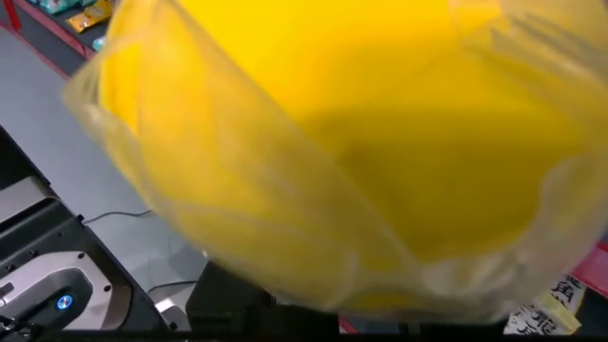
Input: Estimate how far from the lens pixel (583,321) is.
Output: about 0.6 m
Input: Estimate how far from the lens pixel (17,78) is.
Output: about 1.6 m
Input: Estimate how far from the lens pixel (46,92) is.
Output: about 1.6 m
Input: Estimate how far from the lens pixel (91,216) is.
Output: about 1.3 m
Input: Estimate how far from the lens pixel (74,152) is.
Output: about 1.4 m
